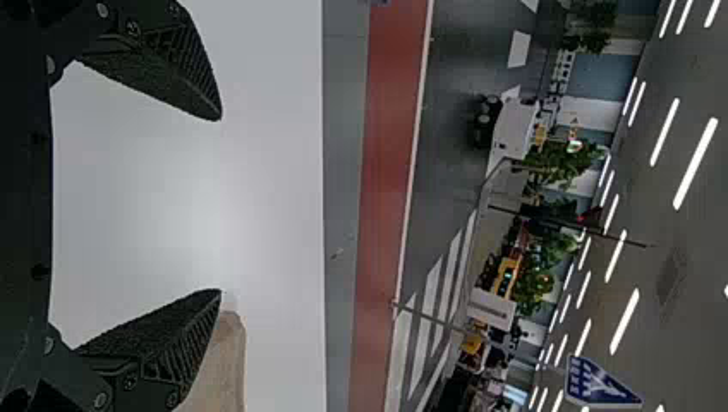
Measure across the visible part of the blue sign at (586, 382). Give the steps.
True size ≈ 43.8 cm
Edge pixels: (565, 379), (627, 388)
Size in pixels = √((627 − 565)² + (388 − 379)²) = 63 px
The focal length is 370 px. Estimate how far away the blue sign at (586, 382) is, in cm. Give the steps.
Depth = focal length × true size / size in pixels = 370 × 43.8 / 63 = 257.2 cm
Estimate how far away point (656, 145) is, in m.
7.331
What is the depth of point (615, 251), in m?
8.004
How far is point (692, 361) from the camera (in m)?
3.665
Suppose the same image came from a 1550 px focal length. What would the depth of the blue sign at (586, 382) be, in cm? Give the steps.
Depth = focal length × true size / size in pixels = 1550 × 43.8 / 63 = 1077.6 cm
